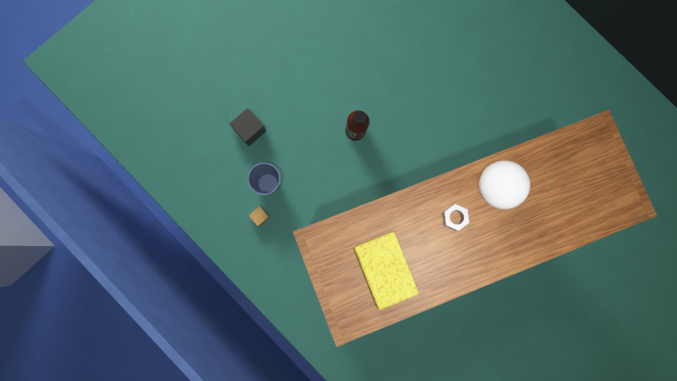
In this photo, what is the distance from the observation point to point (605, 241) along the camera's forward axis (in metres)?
1.271

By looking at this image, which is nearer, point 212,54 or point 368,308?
point 368,308

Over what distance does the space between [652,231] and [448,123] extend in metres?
0.601

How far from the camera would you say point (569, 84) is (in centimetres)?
131.7

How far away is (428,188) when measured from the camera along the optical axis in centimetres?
70.3

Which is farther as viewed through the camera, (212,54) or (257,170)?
(212,54)

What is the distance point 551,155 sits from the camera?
0.716 meters

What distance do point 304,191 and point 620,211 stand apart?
737 mm

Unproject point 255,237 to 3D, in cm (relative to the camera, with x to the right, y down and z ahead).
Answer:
(-21.0, 11.8, 123.7)

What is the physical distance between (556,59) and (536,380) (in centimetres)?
83.9

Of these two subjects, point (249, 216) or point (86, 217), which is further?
point (86, 217)

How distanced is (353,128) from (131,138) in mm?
569

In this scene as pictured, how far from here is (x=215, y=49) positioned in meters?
1.289

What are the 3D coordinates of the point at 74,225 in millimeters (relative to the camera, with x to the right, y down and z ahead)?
(-638, 85, 1188)

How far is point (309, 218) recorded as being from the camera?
4.094 feet

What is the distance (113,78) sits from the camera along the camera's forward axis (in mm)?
1270

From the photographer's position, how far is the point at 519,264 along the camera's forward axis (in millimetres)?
696

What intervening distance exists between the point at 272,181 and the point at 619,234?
0.909 m

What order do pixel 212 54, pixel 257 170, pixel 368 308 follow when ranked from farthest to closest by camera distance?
pixel 212 54
pixel 257 170
pixel 368 308

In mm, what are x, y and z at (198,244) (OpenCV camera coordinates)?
(-352, 134, 1230)

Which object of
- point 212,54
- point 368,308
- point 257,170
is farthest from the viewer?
point 212,54

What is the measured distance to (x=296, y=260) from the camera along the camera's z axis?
123.5 centimetres

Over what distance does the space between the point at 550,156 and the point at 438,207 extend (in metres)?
0.182
